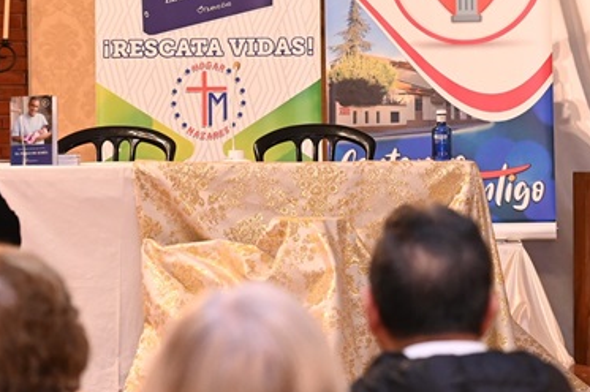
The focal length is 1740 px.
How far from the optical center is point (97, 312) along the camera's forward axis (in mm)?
5228

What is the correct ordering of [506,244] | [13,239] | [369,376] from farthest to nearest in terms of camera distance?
[506,244]
[13,239]
[369,376]

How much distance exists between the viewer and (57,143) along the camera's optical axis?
5835mm

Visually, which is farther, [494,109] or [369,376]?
[494,109]

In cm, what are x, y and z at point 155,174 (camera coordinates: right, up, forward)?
(-41, 6, 520)

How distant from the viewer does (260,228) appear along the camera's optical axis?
17.1ft

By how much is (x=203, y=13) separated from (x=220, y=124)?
0.45 metres

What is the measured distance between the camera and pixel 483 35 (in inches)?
275

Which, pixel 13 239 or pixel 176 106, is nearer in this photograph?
pixel 13 239

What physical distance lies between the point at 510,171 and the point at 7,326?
5.07 m

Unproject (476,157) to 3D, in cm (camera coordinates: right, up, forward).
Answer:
(73, 16, 699)

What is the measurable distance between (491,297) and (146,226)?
3031 mm

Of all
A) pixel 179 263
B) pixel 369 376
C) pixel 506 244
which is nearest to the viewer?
pixel 369 376

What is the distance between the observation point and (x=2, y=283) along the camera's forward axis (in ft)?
6.70

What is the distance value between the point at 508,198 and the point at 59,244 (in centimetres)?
233

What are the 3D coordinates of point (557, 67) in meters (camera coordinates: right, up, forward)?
(1.11, 0.55, 7.30)

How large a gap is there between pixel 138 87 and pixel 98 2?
1.24 feet

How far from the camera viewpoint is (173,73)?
23.0 ft

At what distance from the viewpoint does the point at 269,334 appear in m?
1.41

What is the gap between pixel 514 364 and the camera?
6.96 feet

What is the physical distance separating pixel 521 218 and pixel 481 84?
1.86 feet

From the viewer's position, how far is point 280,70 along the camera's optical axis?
7054mm

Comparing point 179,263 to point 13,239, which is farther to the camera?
point 179,263
